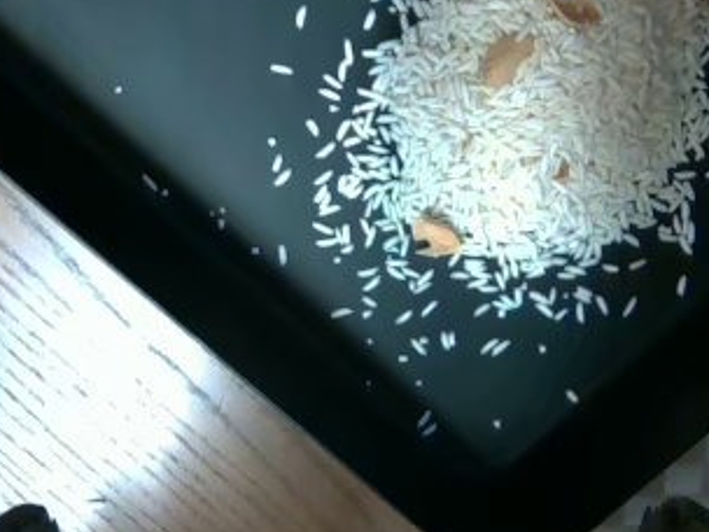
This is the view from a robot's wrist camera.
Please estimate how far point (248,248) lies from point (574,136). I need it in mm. 103
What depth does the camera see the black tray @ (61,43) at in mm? 215
